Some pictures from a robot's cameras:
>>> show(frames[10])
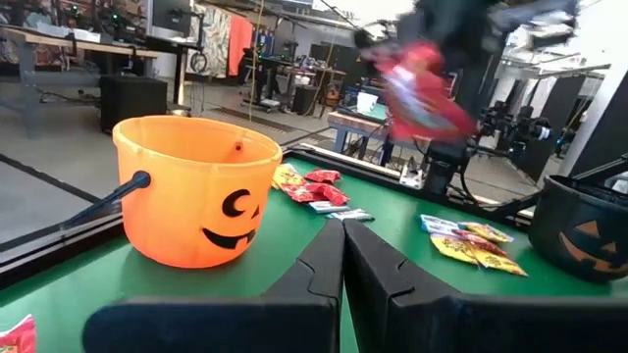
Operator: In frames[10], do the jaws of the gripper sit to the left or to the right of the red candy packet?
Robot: Right
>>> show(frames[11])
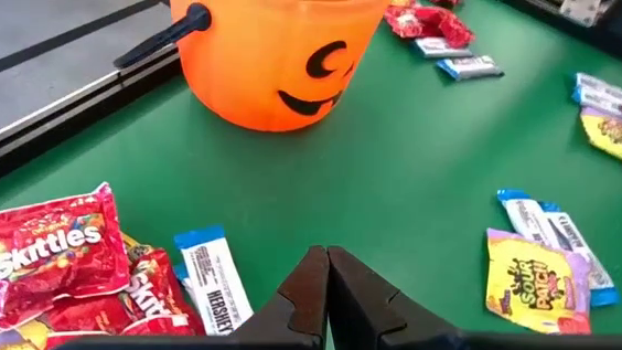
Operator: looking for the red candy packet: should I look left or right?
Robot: Left
